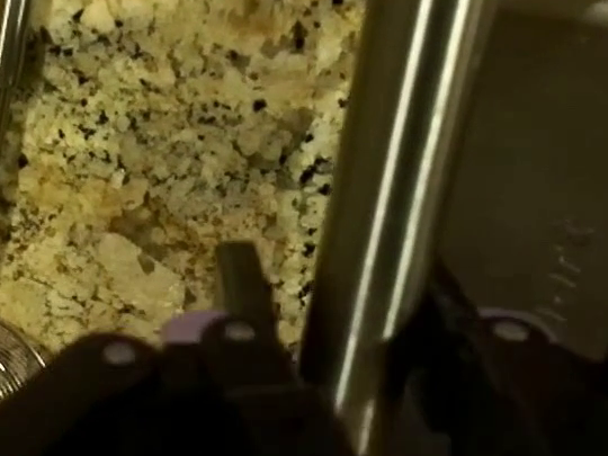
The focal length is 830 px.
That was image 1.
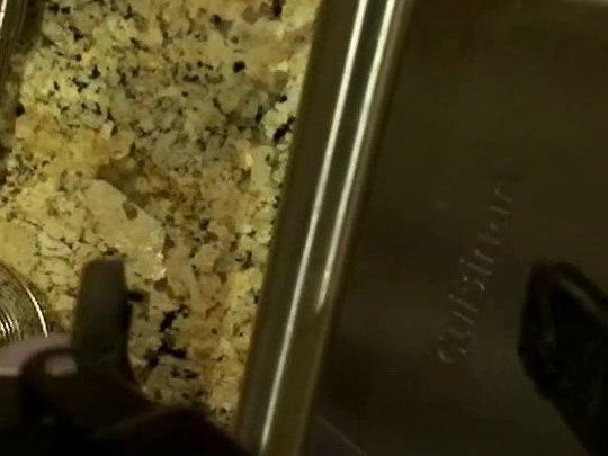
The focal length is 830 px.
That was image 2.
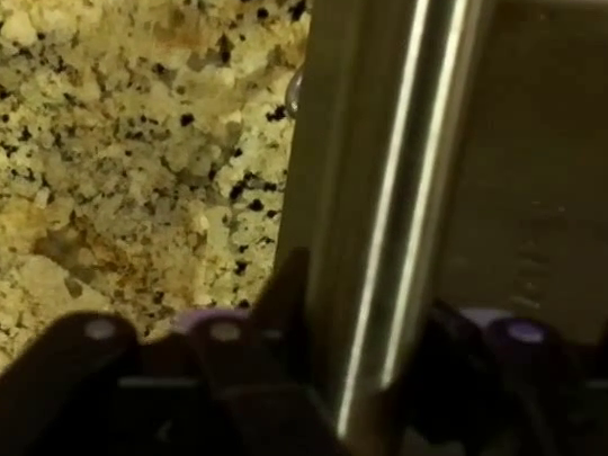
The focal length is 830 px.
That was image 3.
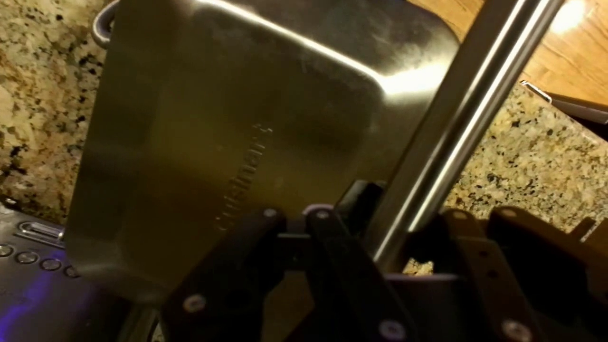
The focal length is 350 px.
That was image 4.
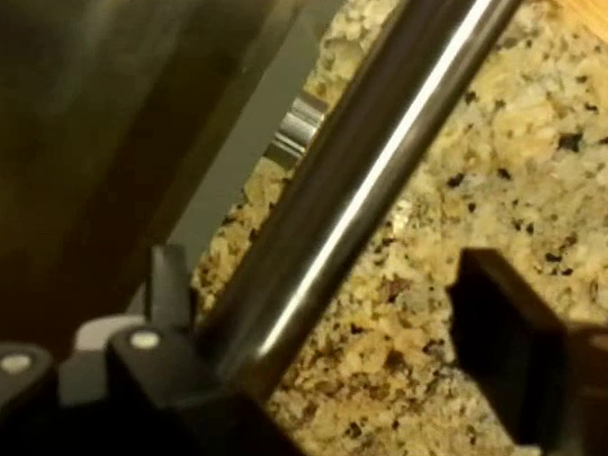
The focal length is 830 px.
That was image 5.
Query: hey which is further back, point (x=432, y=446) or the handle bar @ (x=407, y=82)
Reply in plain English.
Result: Checking point (x=432, y=446) against the handle bar @ (x=407, y=82), the farther from the camera turns out to be point (x=432, y=446).
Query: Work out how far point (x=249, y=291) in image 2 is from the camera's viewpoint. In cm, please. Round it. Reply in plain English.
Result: Point (x=249, y=291) in image 2 has a depth from the camera of 52 cm.
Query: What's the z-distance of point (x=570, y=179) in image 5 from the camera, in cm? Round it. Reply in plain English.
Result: Looking through the camera, point (x=570, y=179) in image 5 is about 41 cm away.
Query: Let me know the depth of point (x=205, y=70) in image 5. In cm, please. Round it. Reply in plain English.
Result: Point (x=205, y=70) in image 5 sits 20 cm from the camera.
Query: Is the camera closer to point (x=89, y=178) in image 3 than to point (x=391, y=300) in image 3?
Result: no
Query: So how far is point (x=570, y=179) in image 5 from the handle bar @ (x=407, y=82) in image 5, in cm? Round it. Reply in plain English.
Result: From point (x=570, y=179) in image 5 to the handle bar @ (x=407, y=82) in image 5 it is 29 cm.
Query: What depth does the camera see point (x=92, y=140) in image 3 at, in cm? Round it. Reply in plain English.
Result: From the look of it, point (x=92, y=140) in image 3 is 41 cm from the camera.
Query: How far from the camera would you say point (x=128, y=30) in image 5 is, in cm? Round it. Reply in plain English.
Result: Along the camera's viewing axis, point (x=128, y=30) in image 5 is 19 cm out.
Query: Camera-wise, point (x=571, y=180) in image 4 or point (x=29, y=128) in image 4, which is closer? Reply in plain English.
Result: Between point (x=571, y=180) in image 4 and point (x=29, y=128) in image 4, the one more in the foreground is point (x=29, y=128) in image 4.
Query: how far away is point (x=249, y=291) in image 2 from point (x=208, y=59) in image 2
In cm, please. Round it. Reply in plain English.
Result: Point (x=249, y=291) in image 2 lies at a distance from point (x=208, y=59) in image 2 of about 15 cm.
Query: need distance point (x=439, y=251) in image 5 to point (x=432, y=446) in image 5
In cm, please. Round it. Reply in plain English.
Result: The real-world distance between point (x=439, y=251) in image 5 and point (x=432, y=446) in image 5 is approximately 10 cm.
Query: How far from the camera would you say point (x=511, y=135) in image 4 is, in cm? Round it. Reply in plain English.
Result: The distance between the lens and point (x=511, y=135) in image 4 is 49 cm.
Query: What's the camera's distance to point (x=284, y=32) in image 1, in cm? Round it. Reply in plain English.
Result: The depth at point (x=284, y=32) in image 1 is 42 cm.
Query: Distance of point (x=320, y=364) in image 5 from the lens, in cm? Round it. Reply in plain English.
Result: The distance from the camera to point (x=320, y=364) in image 5 comes out to 40 cm.
